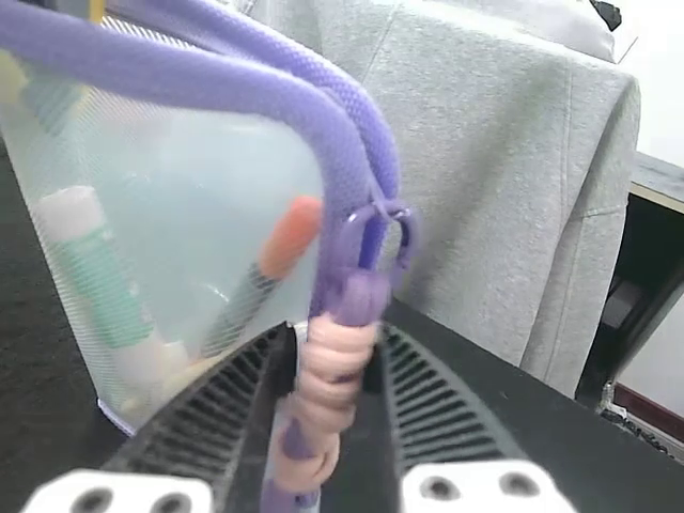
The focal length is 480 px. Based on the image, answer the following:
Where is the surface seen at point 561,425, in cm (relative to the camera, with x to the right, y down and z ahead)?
(15.0, 11.5, 32.2)

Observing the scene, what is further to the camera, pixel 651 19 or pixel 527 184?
pixel 651 19

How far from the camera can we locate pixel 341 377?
0.374 ft

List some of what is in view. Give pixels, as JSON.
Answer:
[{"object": "orange-capped pen", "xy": [280, 241]}, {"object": "green-and-white stick", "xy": [102, 290]}]

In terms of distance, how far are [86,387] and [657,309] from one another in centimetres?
132.5

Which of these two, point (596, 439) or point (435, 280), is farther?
point (435, 280)

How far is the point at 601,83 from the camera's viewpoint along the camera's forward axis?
1.376ft

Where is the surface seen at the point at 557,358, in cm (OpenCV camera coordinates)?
(24.3, 11.6, 53.3)

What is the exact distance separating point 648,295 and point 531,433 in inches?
43.96

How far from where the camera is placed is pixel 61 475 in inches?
8.70

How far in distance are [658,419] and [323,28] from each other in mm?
1398

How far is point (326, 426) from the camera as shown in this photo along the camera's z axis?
4.61 inches

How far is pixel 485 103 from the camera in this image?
1.485ft

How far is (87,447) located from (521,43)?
44.1cm

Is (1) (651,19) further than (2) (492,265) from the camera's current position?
Yes

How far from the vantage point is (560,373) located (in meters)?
0.54

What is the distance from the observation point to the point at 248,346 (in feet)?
0.38

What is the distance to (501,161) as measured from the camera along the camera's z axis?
473 mm
